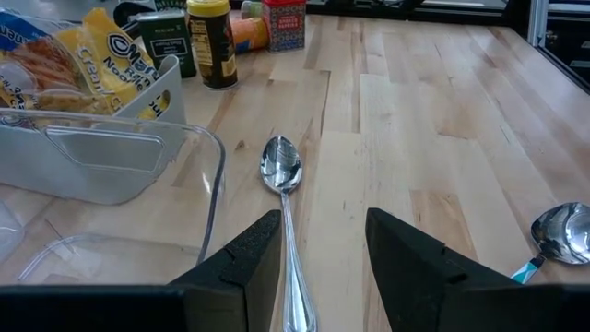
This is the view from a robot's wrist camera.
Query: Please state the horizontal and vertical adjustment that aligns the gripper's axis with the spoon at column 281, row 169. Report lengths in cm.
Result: 2.5 cm left, 3.7 cm down
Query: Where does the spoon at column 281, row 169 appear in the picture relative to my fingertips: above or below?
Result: above
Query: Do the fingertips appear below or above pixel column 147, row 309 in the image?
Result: above
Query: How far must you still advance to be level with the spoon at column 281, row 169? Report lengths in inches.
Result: 6.2 in
